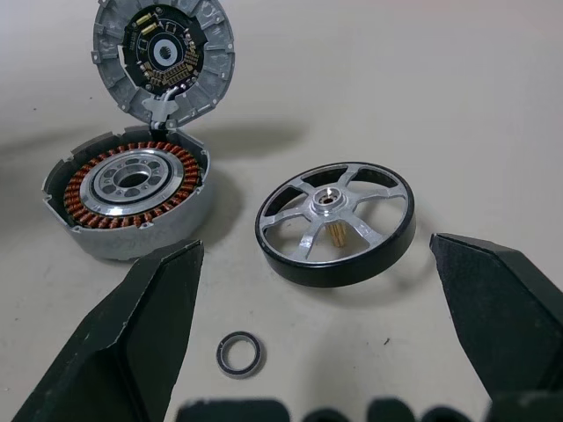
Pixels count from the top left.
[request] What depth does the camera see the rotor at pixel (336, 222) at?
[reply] The depth is 16.9 centimetres.
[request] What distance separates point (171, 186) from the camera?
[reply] Approximately 19.2 centimetres.
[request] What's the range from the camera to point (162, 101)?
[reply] 21.9 centimetres from the camera.
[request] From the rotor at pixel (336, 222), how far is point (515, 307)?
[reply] They're about 10.4 centimetres apart.
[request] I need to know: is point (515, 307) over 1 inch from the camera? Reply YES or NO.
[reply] YES
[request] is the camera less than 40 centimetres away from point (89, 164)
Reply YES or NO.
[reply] YES
